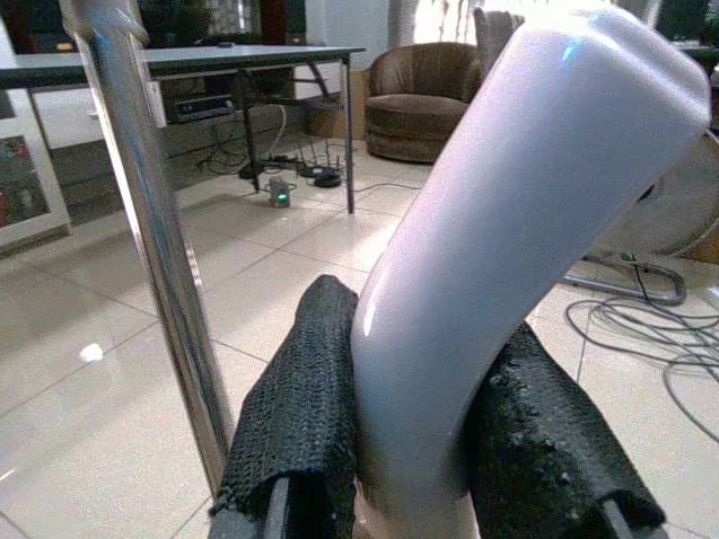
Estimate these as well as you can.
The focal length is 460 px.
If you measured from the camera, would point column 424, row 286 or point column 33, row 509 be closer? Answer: point column 424, row 286
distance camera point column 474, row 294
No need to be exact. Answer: roughly 6cm
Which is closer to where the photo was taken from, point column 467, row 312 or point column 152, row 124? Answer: point column 467, row 312
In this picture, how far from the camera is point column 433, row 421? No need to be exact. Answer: roughly 7cm
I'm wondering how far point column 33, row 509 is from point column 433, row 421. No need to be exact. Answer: roughly 94cm
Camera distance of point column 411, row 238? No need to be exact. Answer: roughly 7cm
